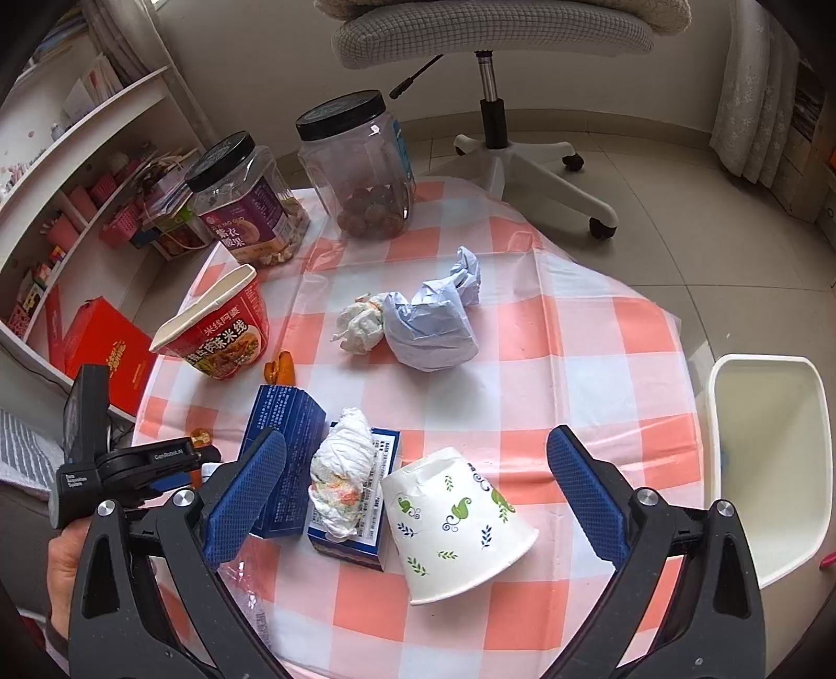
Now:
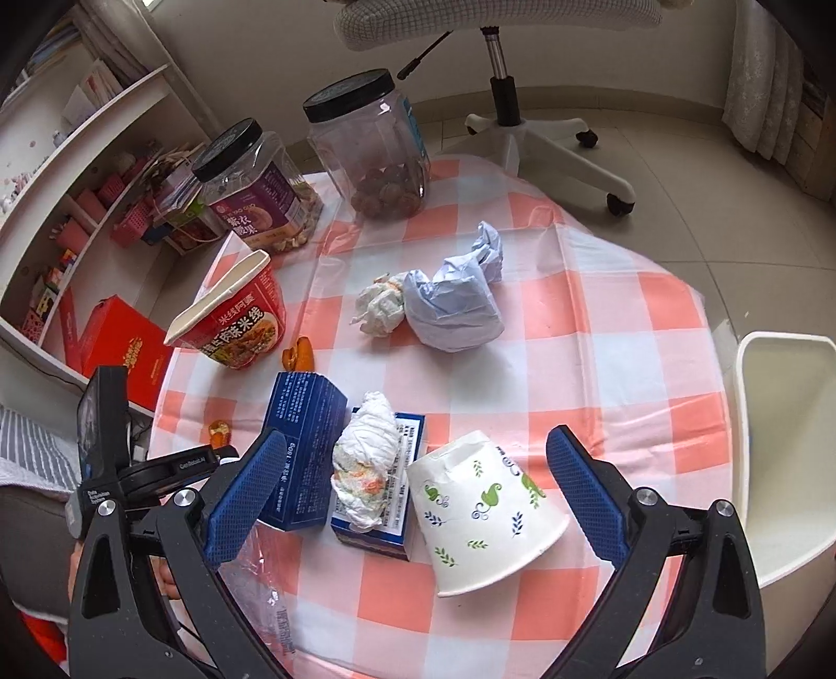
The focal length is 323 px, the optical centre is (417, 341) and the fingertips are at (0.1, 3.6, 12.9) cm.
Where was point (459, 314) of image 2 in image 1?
[435, 336]
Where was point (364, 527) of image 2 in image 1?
[340, 537]
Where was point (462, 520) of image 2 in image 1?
[433, 532]
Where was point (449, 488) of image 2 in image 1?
[420, 501]
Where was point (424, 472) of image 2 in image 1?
[397, 485]
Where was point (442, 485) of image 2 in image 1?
[414, 498]
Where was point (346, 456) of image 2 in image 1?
[323, 468]
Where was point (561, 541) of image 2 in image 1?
[530, 554]
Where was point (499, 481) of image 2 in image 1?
[469, 496]
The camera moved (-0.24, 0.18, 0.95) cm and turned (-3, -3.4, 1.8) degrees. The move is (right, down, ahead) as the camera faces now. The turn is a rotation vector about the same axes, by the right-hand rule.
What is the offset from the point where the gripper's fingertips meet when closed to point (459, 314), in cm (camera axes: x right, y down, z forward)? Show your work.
Match in image 1: (435, 336)
Lens distortion: small
With the camera's turn undone = (435, 336) rotated by (3, 3.4, -1.8) degrees = (454, 318)
Shift in x = 454 − 459 = -5 px, too small to triangulate
Depth by eye ≈ 19.9 cm
Right of the camera = (x − centre x) × depth ÷ focal length = (459 − 417) × 19.9 ÷ 323 = 2.6 cm
Down from the camera = (y − centre y) × depth ÷ focal length = (314 − 341) × 19.9 ÷ 323 = -1.7 cm
Offset = (right, down, depth) − fingertips = (2.6, -1.7, 19.9) − (0.1, 3.6, 12.9) = (2.5, -5.3, 7.0) cm
Between the fingers? no
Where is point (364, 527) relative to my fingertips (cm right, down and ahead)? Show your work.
Match in image 1: (340, 537)
Lens distortion: too large to triangulate
Depth by eye ≈ 17.2 cm
Right of the camera ≈ -3.2 cm
Down from the camera ≈ 11.4 cm
Offset = (right, down, depth) − fingertips = (-3.2, 11.4, 17.2) − (0.1, 3.6, 12.9) = (-3.3, 7.8, 4.3) cm
Between the fingers? no
